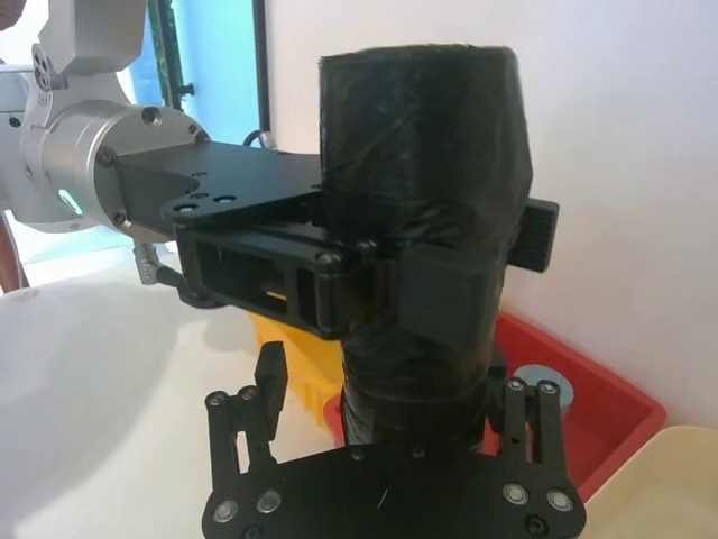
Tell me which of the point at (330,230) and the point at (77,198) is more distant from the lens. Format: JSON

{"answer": "point at (77,198)"}

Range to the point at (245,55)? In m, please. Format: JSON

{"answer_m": 0.93}

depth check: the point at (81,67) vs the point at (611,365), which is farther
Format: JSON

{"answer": "point at (611,365)"}

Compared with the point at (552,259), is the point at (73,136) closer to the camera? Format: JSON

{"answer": true}

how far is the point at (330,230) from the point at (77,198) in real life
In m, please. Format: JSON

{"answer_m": 0.13}

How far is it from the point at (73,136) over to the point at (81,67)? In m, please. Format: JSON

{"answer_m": 0.03}

